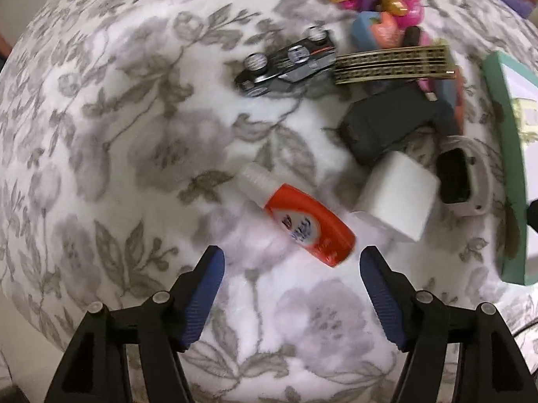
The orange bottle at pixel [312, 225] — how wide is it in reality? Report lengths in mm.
22 millimeters
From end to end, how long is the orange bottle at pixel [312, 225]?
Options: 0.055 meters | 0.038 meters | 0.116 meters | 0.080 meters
0.080 meters
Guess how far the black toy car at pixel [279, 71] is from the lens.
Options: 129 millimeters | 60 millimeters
129 millimeters
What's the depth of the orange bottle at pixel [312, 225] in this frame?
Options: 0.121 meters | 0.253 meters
0.121 meters
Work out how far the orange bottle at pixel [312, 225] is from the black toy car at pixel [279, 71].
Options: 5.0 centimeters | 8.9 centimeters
8.9 centimeters
